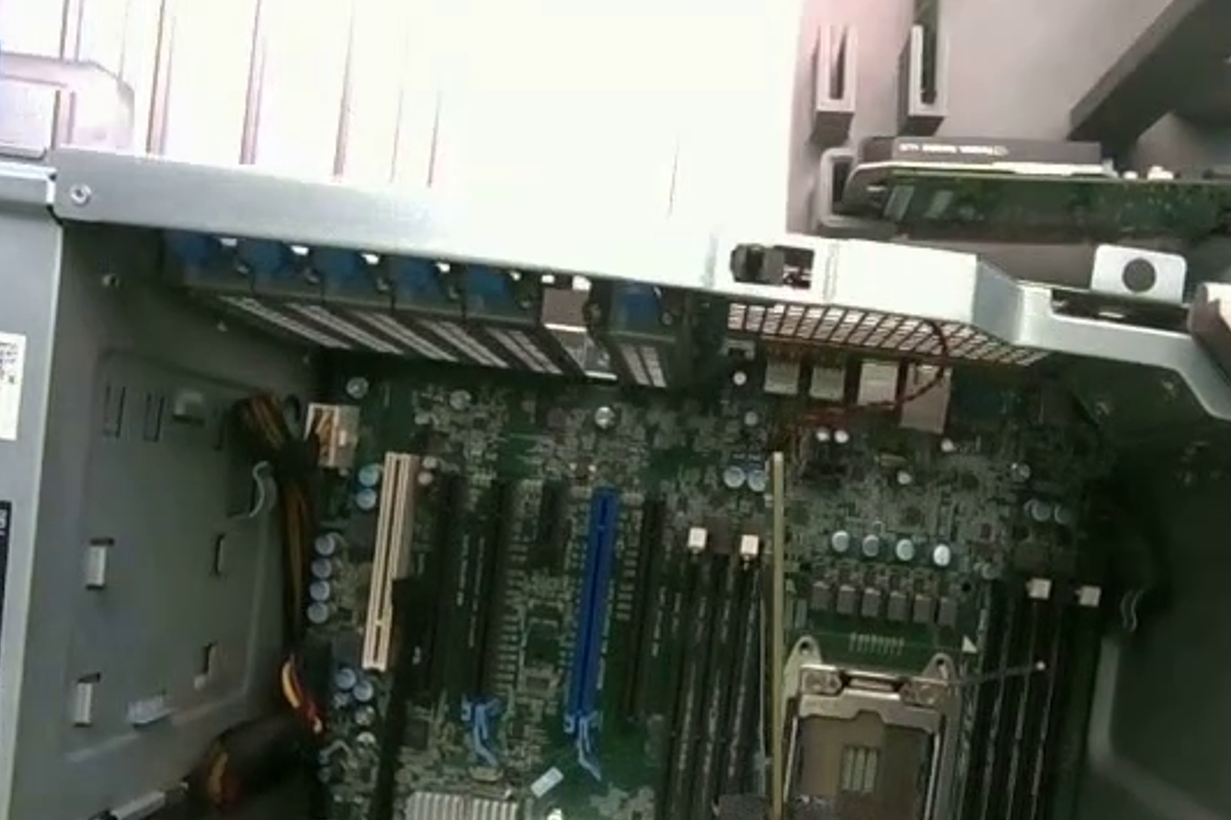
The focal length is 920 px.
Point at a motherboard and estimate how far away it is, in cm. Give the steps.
Position in the image: (545, 564)
Endpoints: (331, 672), (1059, 684)
Size in pixels = sqrt((1059 - 331)**2 + (684 - 672)**2) = 728 px
Actual size ~ 29.5 cm
Distance from the camera = focal length * actual size / size in pixels = 920 * 29.5 / 728 = 37.3 cm
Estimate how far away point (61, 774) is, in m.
0.245
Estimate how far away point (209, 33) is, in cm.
38.1
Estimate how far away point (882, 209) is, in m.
0.339
